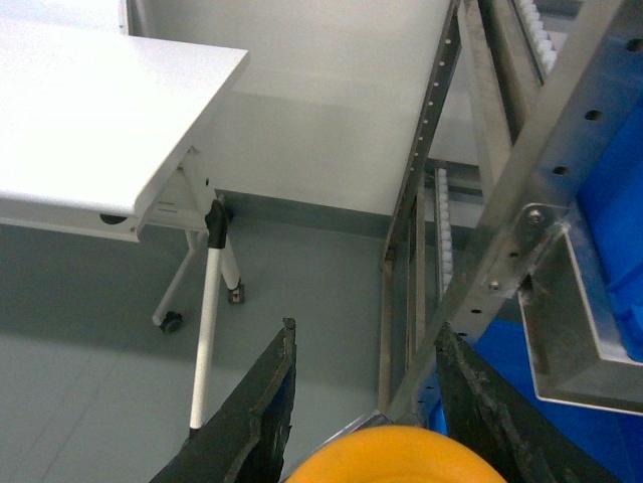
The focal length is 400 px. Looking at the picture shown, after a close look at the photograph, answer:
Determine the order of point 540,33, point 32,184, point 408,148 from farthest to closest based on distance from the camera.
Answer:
point 408,148 > point 540,33 > point 32,184

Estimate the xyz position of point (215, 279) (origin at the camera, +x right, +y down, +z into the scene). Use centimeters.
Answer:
(-24.4, 5.5, 86.9)

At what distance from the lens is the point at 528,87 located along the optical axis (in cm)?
51.0

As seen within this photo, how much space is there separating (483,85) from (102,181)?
50.8 cm

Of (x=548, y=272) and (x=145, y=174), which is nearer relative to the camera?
(x=548, y=272)

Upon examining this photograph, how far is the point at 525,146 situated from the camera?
35.7 cm

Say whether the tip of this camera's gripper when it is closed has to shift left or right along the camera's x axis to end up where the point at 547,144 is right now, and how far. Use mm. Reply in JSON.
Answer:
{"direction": "right", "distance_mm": 167}

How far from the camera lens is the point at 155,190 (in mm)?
490

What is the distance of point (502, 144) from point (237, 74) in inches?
19.06

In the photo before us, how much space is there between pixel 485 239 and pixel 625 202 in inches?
5.00

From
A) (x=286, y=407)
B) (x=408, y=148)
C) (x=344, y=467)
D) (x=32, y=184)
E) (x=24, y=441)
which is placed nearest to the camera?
(x=344, y=467)

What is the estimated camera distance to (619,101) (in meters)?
0.30

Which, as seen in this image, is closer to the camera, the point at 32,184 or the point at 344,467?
the point at 344,467

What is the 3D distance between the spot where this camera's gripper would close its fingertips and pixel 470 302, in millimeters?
400

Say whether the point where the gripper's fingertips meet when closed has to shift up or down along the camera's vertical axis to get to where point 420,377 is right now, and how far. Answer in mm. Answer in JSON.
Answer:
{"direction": "down", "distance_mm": 165}

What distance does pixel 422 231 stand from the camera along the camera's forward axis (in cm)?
102.0

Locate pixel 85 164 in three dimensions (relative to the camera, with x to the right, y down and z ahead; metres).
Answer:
(-0.290, -0.106, 0.480)

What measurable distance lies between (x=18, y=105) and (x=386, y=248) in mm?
915

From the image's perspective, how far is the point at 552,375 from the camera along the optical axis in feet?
1.13

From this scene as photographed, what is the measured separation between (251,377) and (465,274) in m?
0.42

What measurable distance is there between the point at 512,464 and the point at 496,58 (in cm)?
67.6

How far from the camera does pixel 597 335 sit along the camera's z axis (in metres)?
0.29

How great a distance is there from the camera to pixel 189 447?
0.06 meters

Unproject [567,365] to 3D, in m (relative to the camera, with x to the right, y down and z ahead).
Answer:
(0.189, 0.089, 0.323)

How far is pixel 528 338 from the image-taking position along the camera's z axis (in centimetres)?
39.6

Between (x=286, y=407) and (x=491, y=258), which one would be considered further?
(x=491, y=258)

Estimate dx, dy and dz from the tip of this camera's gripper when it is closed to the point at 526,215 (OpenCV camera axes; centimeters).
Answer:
(17.3, -5.8, 27.3)
